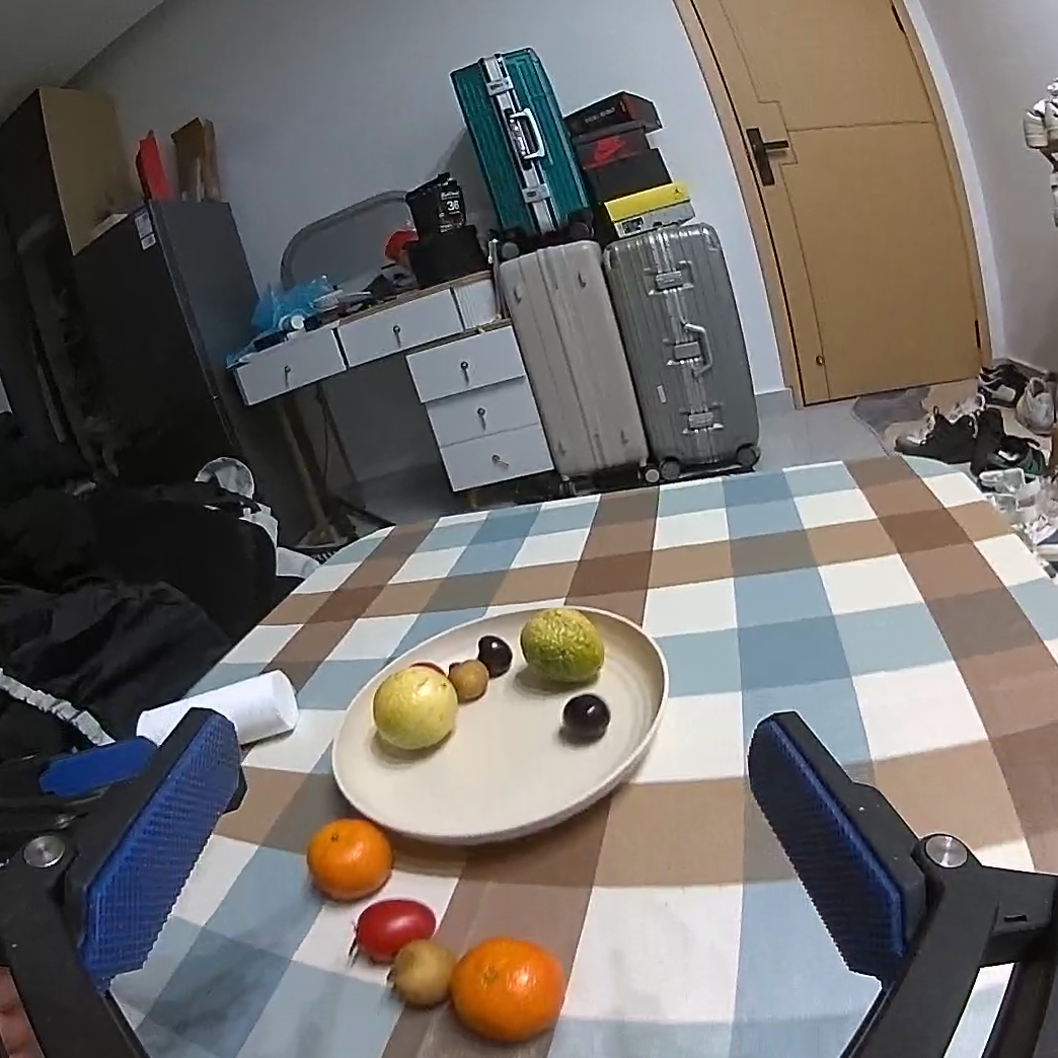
Tell me the width of the yellow-green round fruit at (563, 644) in the real world.
[1] 0.049 metres
[2] 0.029 metres
Answer: [1] 0.049 metres
Work out how far the cream plate at (502, 776) is from the red tomato at (394, 923).
[1] 0.064 metres
[2] 0.111 metres
Answer: [2] 0.111 metres
Can you tell me which is farther away, the cream plate at (502, 776) or the large orange at (507, 987)?
[1] the cream plate
[2] the large orange
Answer: [1] the cream plate
